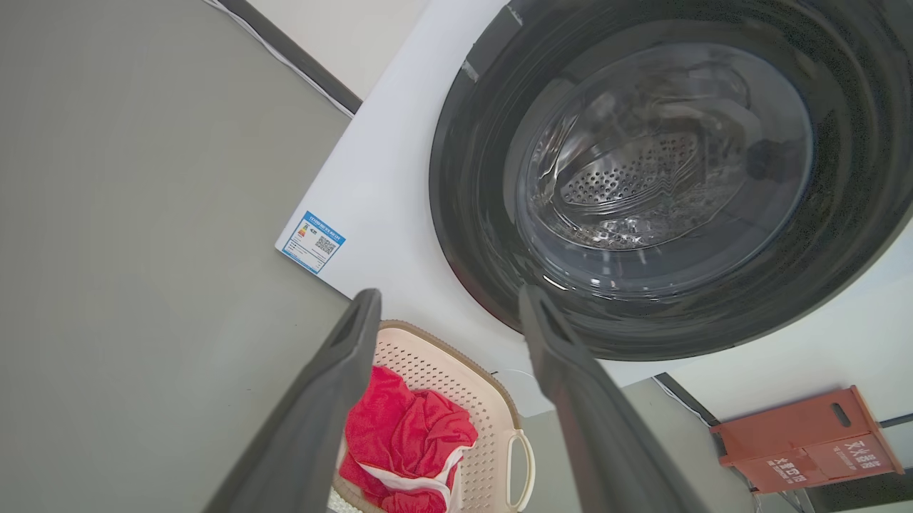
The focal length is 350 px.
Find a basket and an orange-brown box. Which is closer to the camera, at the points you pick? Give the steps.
Basket: pixel (435, 360), depth ≈ 56.8 cm
Orange-brown box: pixel (805, 438), depth ≈ 92.7 cm
Comparison: 56.8 < 92.7
Answer: basket
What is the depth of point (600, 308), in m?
0.490
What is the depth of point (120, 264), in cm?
46.6
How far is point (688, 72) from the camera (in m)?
0.334
